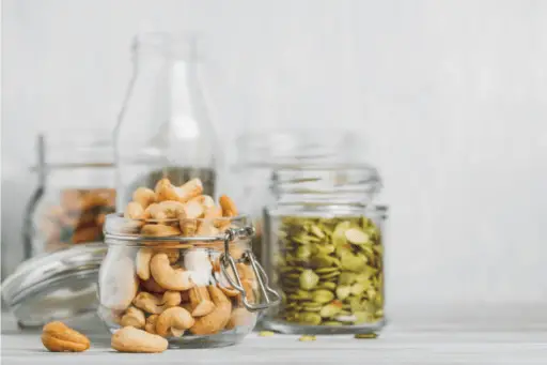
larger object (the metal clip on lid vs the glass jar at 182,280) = the glass jar
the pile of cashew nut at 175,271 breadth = 3 in
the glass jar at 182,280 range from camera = 27 in
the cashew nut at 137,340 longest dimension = 1 in
